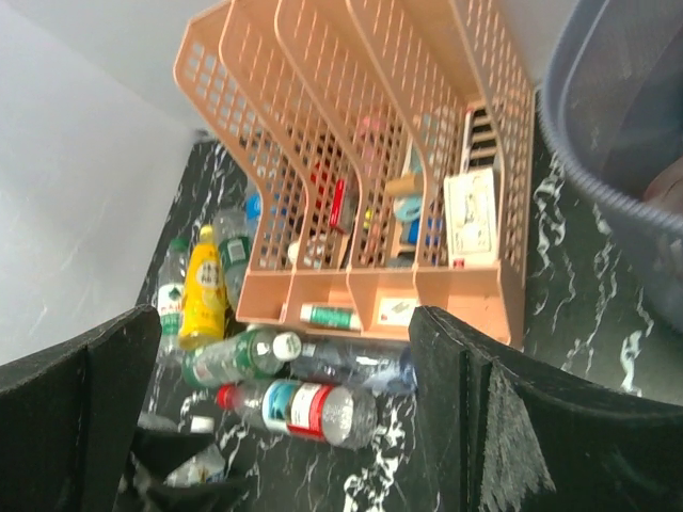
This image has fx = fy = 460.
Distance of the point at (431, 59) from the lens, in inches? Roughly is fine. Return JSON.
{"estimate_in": 21}
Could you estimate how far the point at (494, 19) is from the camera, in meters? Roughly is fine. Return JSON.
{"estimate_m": 0.45}
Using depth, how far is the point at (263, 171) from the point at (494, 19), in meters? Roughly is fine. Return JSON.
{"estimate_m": 0.33}
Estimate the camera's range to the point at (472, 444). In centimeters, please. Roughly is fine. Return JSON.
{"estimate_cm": 10}
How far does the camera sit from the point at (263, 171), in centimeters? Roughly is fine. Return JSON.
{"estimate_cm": 64}
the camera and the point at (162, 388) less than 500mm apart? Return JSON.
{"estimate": false}
